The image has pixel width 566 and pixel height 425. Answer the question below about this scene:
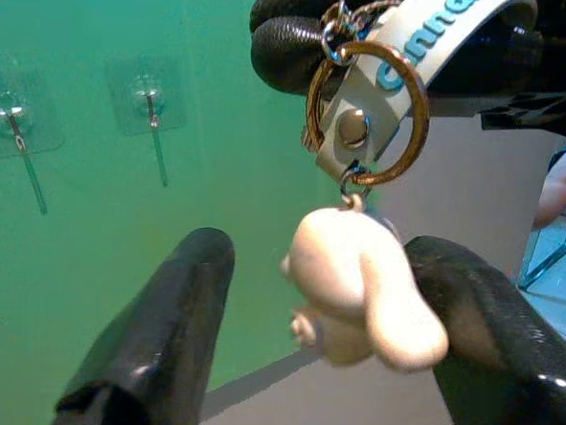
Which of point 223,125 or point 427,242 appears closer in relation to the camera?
point 427,242

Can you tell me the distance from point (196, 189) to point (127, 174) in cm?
6.1

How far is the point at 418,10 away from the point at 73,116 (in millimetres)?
289

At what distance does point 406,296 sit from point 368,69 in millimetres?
46

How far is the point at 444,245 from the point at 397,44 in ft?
0.145

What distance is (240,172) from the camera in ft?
1.231

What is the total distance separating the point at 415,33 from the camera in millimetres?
73

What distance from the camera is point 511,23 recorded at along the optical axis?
0.080 meters

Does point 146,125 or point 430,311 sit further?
point 146,125

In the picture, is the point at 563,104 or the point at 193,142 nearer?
the point at 563,104

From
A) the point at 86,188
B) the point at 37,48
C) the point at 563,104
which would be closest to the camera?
the point at 563,104

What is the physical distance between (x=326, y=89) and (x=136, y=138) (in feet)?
0.878

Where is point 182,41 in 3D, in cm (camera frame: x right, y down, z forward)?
(-8.0, -13.6, 31.0)

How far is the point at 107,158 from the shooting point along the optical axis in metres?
0.315

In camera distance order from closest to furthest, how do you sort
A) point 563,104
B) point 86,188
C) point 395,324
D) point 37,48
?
point 395,324 < point 563,104 < point 37,48 < point 86,188

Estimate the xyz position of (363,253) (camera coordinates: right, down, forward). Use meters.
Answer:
(0.017, 0.009, 0.081)

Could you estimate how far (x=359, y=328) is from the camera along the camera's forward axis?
0.274 feet

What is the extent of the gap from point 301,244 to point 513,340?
0.046m

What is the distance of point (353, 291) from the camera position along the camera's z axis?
79 mm

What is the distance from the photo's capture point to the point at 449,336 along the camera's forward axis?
0.242ft

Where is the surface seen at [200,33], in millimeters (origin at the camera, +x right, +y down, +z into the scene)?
(-66, -144, 314)

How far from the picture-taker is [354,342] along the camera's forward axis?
8.7 centimetres

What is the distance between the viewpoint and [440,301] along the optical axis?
0.256ft
